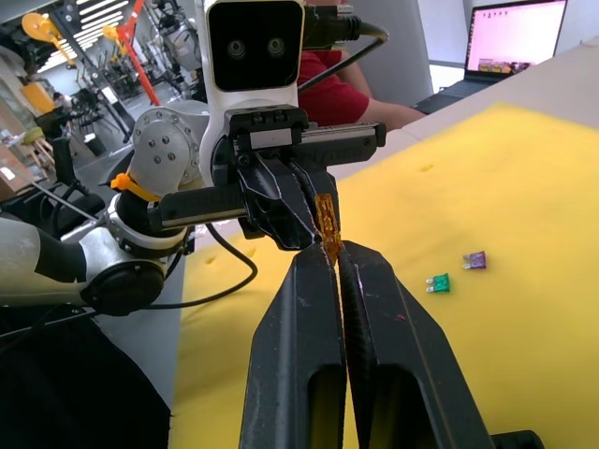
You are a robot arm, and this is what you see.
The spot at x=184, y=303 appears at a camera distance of 41.4cm.
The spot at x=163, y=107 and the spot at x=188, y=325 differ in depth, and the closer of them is the spot at x=163, y=107.
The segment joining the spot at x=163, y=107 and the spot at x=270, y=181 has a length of 14.4cm.
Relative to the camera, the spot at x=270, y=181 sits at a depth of 13.2cm.
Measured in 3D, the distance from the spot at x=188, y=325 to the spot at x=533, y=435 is 31.7cm.
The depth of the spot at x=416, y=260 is 34.1cm.
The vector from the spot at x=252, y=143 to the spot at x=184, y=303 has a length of 30.3cm.
